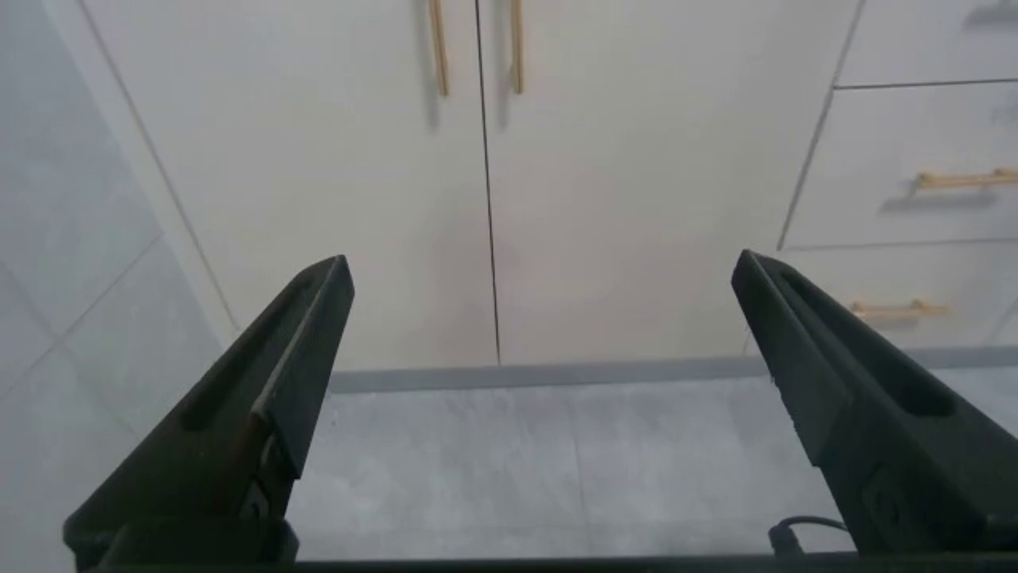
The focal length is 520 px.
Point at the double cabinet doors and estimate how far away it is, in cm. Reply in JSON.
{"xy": [638, 175], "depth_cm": 66.7}
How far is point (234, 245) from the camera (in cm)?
70.4
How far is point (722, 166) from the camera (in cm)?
66.1
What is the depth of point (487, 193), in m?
0.678
